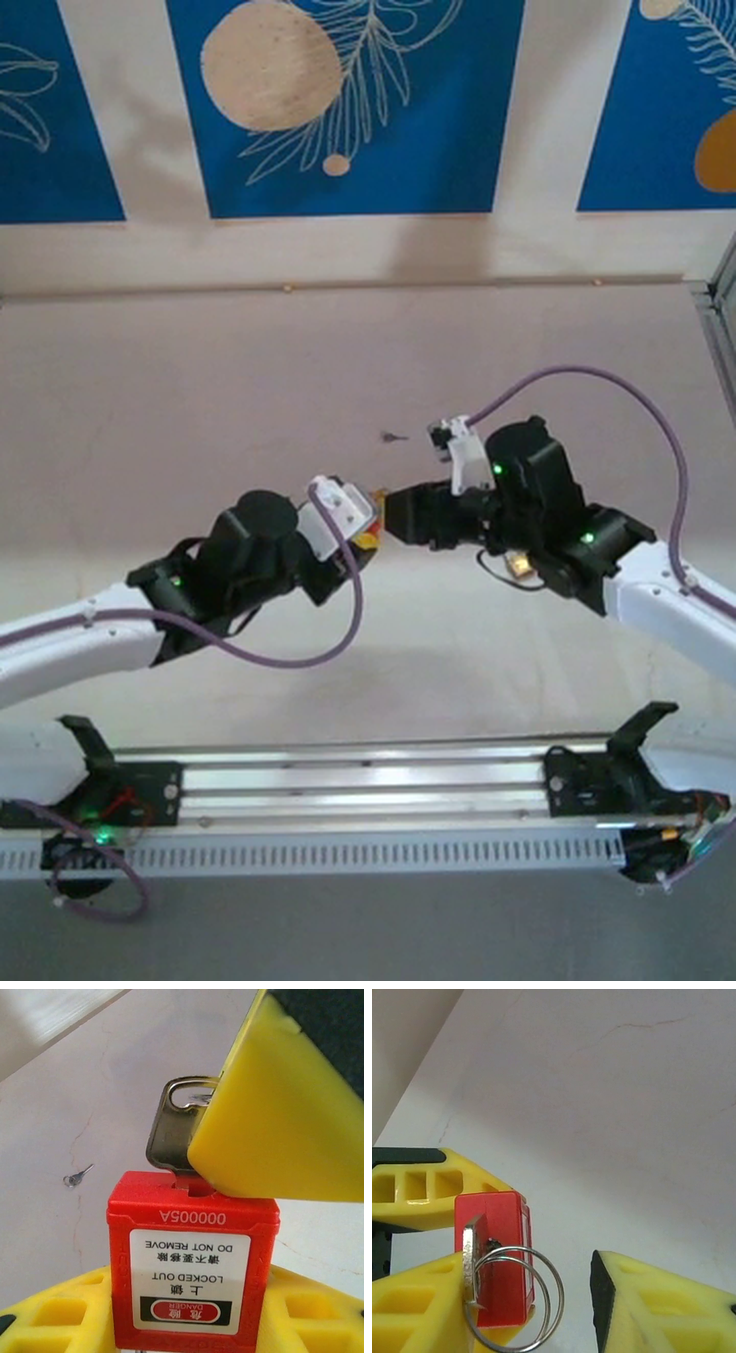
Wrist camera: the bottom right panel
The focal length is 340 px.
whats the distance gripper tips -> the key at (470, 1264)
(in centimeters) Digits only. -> 2.3
